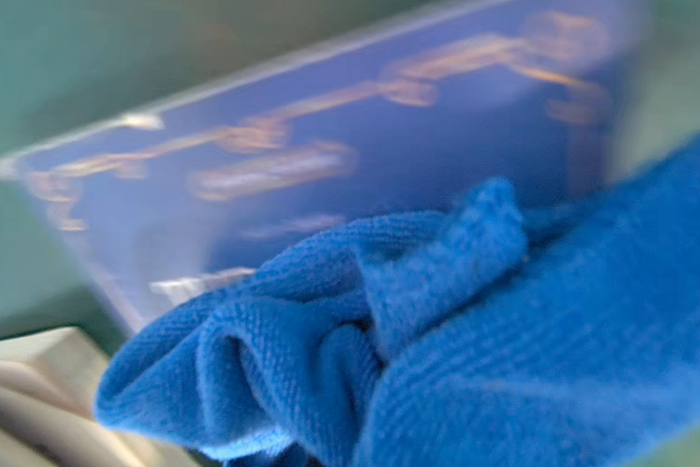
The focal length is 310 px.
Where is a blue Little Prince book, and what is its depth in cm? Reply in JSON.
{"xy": [483, 86], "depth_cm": 6.2}
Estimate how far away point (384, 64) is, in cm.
6.2
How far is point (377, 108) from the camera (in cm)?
6.6
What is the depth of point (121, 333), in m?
0.120
